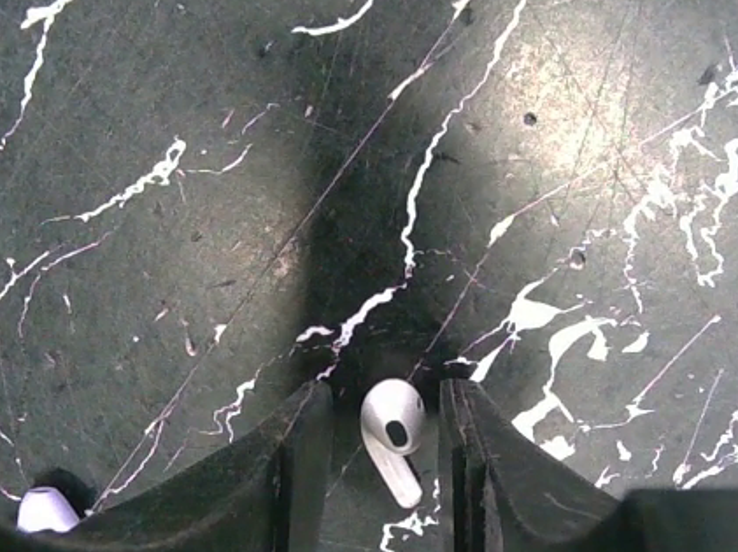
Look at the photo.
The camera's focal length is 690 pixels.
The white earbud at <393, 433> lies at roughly 144 millimetres from the camera.
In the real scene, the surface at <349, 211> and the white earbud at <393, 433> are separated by 47 millimetres, point to point.
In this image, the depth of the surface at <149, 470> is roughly 162 millimetres.
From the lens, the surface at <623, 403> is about 148 millimetres away.
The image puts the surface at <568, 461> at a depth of 154 millimetres.
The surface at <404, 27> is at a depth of 129 millimetres.
